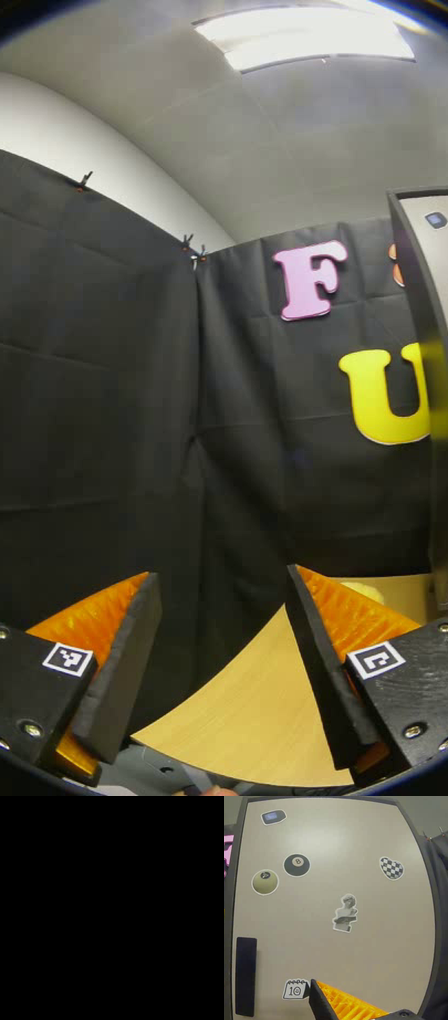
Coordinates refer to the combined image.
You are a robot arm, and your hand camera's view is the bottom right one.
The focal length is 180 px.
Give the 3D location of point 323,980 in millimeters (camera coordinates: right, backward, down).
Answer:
(-11, -247, 126)

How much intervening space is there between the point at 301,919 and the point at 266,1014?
192 mm

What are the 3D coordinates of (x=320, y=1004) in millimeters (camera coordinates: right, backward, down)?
(-5, -117, 85)

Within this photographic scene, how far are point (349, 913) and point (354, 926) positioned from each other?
25 millimetres

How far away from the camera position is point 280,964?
238mm

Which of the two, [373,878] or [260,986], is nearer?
[260,986]

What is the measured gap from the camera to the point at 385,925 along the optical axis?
0.275 meters

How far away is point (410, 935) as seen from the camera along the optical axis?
278 millimetres

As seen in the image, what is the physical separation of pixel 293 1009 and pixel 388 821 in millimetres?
444

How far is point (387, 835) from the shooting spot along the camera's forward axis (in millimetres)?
313

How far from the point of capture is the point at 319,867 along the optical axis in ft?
0.909

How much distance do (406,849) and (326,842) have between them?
0.164m

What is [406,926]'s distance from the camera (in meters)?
0.280

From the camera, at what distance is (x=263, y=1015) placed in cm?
21.5

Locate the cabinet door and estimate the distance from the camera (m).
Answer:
[332, 940], 0.259 m

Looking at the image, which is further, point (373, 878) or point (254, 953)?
point (373, 878)

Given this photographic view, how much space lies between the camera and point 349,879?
0.922 feet
